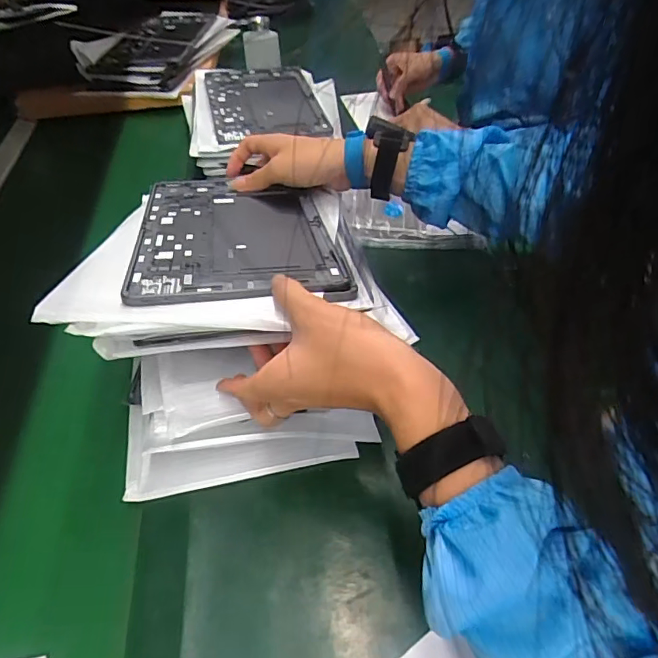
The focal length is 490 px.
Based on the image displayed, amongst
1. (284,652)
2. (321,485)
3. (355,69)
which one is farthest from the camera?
(355,69)

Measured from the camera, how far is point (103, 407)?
476 mm

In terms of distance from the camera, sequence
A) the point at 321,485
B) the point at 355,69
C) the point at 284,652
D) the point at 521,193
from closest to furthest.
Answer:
the point at 284,652, the point at 321,485, the point at 521,193, the point at 355,69

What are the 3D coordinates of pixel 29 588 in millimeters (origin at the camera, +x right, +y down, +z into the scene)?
(-235, 204, 385)

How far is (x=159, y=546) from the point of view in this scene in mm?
388

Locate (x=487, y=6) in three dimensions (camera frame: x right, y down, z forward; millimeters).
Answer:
(220, -446, 680)

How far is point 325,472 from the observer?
1.390 feet

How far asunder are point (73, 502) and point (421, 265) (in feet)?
1.442

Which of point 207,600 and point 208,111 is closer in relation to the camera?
point 207,600

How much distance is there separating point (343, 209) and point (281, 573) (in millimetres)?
433

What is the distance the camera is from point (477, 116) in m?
0.786

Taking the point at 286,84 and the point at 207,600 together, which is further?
the point at 286,84

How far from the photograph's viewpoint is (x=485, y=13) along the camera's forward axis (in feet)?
2.265

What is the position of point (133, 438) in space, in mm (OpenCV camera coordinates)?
(-175, 98, 439)

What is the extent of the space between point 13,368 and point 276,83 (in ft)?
1.806

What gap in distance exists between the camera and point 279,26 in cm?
77.1

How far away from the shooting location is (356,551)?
381mm

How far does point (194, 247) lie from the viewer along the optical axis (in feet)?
1.402

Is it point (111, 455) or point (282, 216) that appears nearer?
point (111, 455)

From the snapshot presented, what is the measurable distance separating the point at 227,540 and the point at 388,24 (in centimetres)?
107.1

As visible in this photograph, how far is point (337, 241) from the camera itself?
17.83 inches

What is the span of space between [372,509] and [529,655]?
20.3 centimetres

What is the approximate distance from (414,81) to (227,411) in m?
0.630
